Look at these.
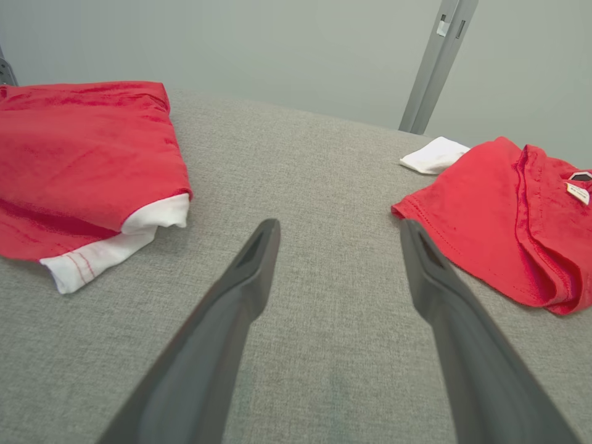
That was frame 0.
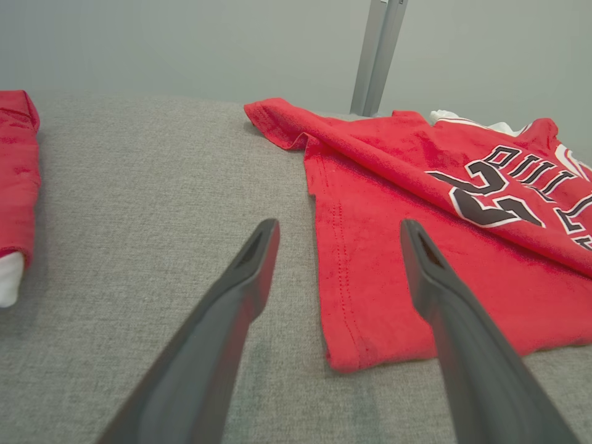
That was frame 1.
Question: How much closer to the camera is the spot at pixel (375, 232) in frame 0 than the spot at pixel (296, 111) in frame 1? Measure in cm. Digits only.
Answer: 3.9

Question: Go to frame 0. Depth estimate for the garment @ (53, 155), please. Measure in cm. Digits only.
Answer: 20.1

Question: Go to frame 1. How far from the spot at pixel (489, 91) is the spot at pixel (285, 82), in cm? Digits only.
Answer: 48.5

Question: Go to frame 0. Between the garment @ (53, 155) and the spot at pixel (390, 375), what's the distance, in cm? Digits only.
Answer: 24.2

